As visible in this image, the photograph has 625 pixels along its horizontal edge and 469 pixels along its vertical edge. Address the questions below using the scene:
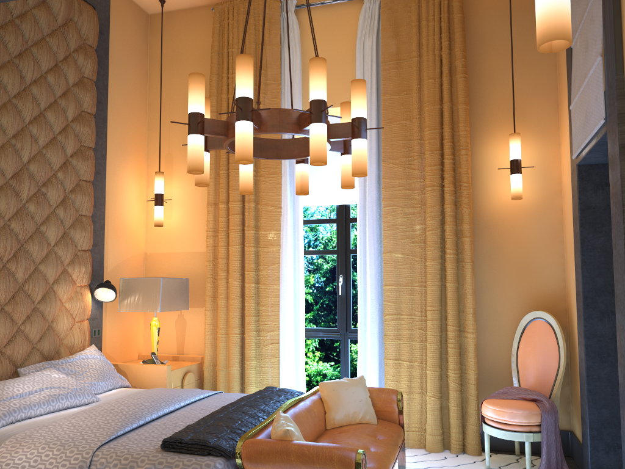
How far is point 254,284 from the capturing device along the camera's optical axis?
16.1ft

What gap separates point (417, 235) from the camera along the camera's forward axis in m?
4.60

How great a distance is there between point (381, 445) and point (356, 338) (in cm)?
185

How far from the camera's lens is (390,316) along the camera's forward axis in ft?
15.1

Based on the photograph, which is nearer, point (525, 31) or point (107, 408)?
point (107, 408)

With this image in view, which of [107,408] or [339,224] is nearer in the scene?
[107,408]

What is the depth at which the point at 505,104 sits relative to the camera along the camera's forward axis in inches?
181

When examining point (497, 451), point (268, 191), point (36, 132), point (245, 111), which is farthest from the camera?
point (268, 191)

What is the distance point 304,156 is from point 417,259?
5.53 feet

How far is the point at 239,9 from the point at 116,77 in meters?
1.34

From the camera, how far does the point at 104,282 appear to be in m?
4.66

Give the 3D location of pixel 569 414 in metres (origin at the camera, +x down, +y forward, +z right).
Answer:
(1.34, 4.30, 2.04)

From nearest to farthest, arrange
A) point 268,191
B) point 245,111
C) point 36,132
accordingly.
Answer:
point 245,111 < point 36,132 < point 268,191

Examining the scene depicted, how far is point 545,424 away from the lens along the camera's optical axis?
374cm

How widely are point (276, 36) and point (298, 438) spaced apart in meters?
3.79

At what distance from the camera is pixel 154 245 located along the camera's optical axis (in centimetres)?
546

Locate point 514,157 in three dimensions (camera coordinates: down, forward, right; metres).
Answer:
(-0.71, 4.33, 1.61)

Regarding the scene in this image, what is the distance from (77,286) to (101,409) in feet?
4.86

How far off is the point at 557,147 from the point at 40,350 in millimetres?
4369

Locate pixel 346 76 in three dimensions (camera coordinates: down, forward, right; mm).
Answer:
(-1575, 5019, 320)

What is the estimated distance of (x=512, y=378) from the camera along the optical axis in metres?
4.44

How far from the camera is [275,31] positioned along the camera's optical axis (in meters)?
5.07
